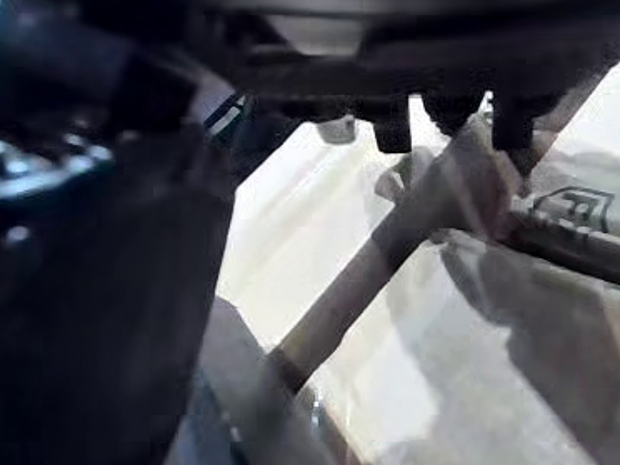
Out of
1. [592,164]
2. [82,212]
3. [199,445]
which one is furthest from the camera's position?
[592,164]

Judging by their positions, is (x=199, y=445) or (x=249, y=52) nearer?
(x=249, y=52)

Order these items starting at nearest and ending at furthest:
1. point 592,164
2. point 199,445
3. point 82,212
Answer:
point 82,212 < point 199,445 < point 592,164

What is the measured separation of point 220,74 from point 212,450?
62 mm

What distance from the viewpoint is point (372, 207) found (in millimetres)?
175

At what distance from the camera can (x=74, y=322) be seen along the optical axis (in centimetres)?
5.3

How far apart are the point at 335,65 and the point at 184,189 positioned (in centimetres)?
2.6

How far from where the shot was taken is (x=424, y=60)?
0.06 m

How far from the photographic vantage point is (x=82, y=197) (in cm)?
5.1

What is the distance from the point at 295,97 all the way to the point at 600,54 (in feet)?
0.15

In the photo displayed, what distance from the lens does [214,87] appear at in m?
0.07

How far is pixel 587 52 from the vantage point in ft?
0.20

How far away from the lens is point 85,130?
5.8cm

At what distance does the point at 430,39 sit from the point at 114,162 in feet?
0.12

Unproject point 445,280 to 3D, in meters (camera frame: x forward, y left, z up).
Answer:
(0.152, -0.042, -0.015)

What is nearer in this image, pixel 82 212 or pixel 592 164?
pixel 82 212

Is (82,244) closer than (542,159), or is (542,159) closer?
(82,244)

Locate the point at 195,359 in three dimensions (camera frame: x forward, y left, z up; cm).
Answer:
(6.9, 1.4, -1.6)

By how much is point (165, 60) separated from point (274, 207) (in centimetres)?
16.3

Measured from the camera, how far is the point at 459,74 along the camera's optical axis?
67 millimetres

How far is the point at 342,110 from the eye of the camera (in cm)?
9.9

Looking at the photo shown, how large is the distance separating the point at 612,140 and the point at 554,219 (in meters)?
0.03

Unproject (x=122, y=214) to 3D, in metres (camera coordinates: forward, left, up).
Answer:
(0.054, 0.019, 0.002)
